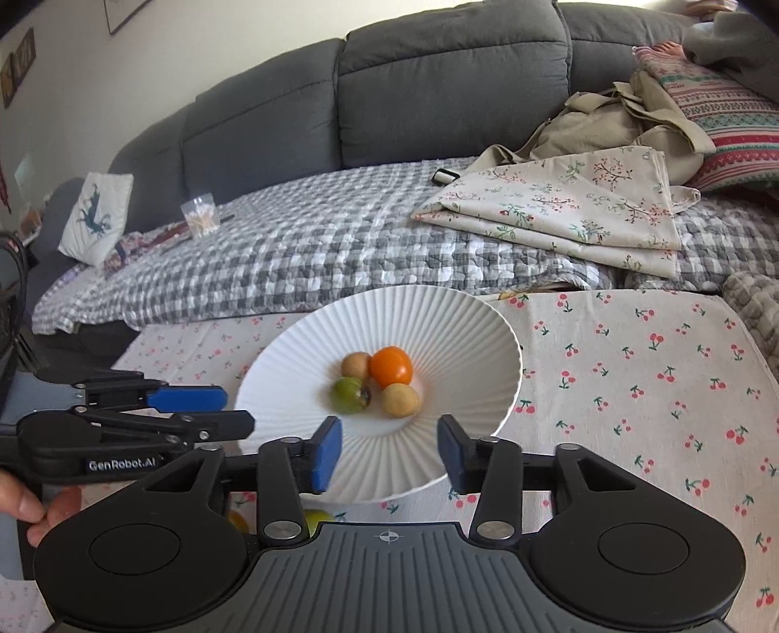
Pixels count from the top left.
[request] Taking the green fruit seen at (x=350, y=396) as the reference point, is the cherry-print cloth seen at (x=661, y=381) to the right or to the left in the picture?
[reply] right
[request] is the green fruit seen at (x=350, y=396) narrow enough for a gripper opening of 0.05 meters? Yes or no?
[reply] yes
